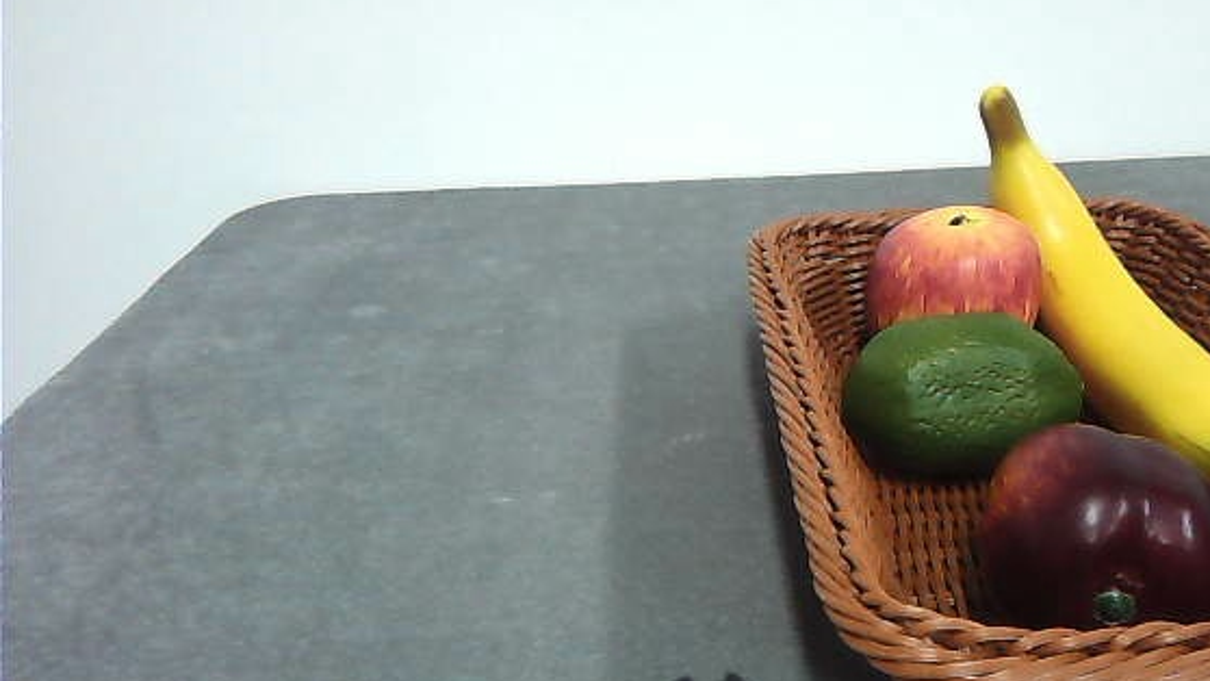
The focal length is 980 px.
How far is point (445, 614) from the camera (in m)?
0.316
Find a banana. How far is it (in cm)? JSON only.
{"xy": [1159, 387], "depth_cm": 33.7}
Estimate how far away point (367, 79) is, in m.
0.654
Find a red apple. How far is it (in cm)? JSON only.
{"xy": [957, 257], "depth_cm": 37.1}
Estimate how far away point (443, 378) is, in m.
0.455
